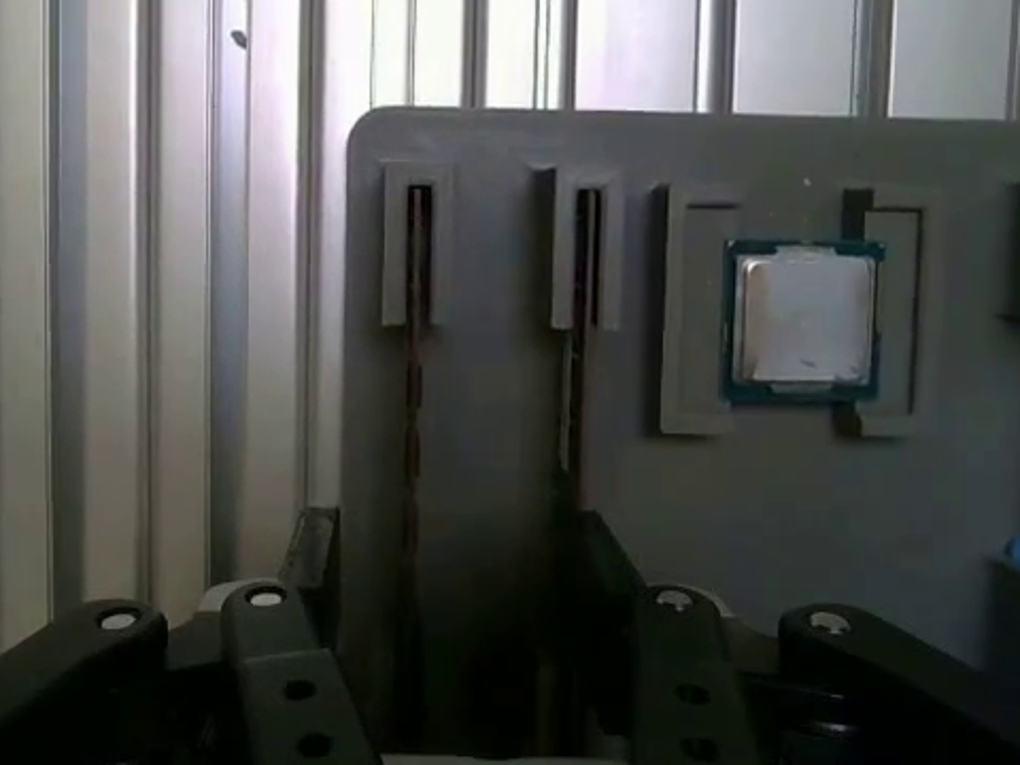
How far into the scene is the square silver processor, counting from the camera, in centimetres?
19.0 cm

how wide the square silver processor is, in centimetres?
3.2 cm

